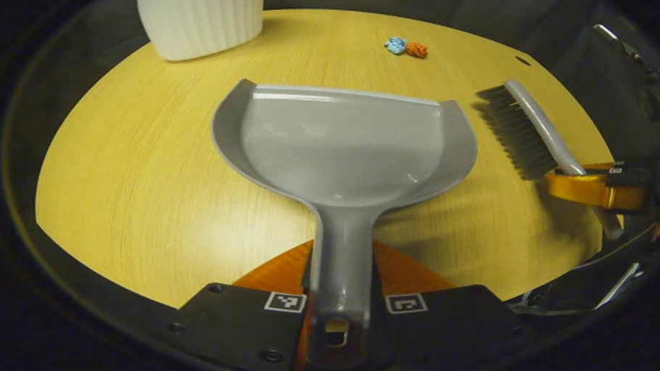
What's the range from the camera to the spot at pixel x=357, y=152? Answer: 19.6 centimetres
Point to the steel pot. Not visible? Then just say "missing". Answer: missing
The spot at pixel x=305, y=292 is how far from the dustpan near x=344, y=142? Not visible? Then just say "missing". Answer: 14.8 centimetres
